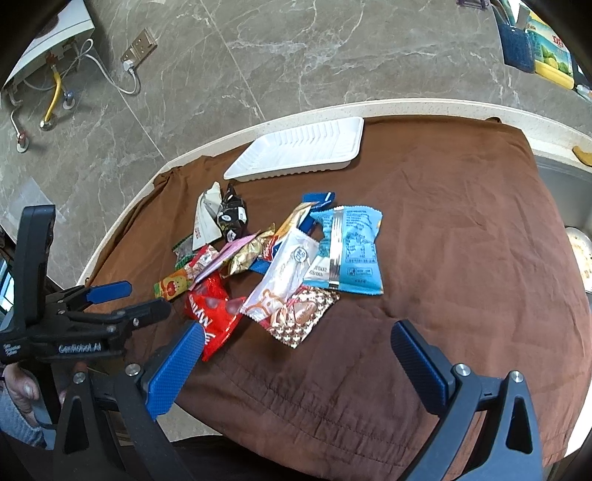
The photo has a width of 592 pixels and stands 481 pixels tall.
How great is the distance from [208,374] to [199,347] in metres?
0.160

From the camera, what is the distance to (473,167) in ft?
0.857

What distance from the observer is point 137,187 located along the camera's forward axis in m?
0.635

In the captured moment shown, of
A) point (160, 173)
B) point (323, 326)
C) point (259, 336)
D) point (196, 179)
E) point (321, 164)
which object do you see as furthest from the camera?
point (160, 173)

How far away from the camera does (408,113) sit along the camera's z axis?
0.379 metres

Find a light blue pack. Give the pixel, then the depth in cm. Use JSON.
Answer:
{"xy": [352, 252], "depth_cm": 21.3}

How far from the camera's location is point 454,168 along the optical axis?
0.273 m

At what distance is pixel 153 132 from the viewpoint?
619 mm

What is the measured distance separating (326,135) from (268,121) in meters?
0.168

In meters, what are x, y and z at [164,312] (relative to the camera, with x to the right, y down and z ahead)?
(-0.115, 0.050, 0.167)

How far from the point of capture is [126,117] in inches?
20.68

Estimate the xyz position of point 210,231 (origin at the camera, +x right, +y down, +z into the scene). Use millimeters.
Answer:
(-142, -38, 355)

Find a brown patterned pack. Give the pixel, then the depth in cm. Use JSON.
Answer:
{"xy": [300, 318], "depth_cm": 20.4}

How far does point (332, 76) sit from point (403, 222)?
1.233 ft

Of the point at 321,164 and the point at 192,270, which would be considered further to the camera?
the point at 321,164

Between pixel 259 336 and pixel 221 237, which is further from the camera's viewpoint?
pixel 221 237

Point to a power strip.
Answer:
(139,50)

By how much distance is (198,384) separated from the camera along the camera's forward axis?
0.696ft

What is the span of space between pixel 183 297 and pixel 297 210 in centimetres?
21.2

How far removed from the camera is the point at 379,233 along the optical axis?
25.7 cm
